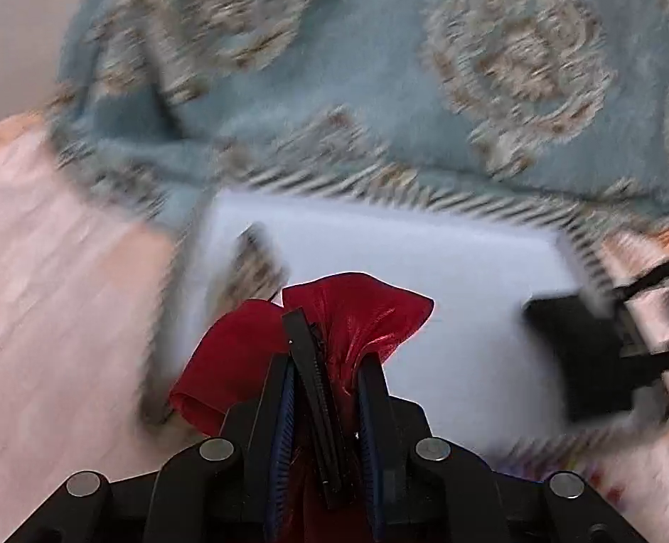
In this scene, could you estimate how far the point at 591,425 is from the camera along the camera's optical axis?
0.24 m

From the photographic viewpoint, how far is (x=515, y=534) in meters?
0.07

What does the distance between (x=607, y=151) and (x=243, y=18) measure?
1.338 ft

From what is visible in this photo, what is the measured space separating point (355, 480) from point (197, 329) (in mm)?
179

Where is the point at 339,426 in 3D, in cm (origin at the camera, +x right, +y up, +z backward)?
(0.1, -4.0, -10.9)

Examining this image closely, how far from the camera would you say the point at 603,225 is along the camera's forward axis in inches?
15.25

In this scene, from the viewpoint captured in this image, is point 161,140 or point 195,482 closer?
point 195,482

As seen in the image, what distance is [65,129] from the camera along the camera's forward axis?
348 millimetres

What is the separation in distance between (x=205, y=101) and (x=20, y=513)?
35.7 cm

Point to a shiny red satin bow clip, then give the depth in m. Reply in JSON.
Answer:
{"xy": [350, 324], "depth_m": 0.127}

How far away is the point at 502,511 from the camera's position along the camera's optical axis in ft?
0.21

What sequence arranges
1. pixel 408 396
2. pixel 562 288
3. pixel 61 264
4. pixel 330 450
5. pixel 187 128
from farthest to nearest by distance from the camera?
pixel 187 128 → pixel 562 288 → pixel 61 264 → pixel 408 396 → pixel 330 450

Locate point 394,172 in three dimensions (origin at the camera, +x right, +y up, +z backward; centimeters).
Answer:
(5.5, 9.1, -39.3)

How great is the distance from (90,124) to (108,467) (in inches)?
12.40

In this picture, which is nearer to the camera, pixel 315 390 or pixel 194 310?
pixel 315 390

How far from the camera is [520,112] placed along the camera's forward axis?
1.287 feet

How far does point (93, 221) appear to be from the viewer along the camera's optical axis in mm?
321

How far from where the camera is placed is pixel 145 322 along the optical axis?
26.3 cm
